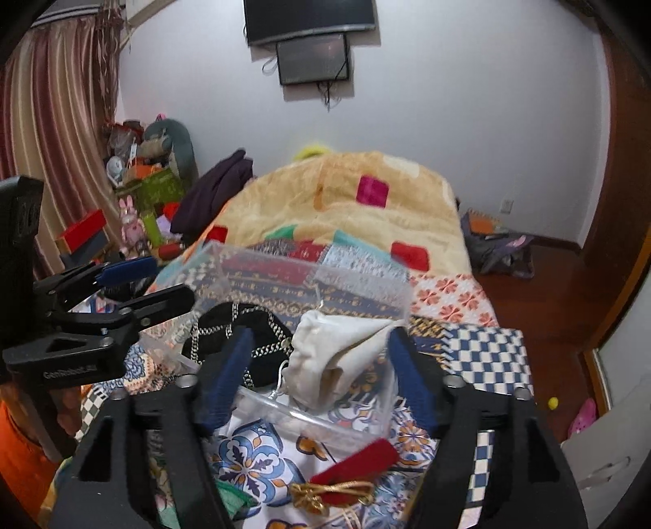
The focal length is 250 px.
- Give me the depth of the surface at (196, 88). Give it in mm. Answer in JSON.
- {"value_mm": 1234}
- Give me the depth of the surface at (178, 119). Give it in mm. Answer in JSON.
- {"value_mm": 1398}
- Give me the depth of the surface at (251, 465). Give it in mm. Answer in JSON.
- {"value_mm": 165}
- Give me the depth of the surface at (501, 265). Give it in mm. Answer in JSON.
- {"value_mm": 1094}
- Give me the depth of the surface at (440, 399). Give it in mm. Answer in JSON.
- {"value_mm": 67}
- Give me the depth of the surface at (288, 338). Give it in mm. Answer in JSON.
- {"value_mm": 243}
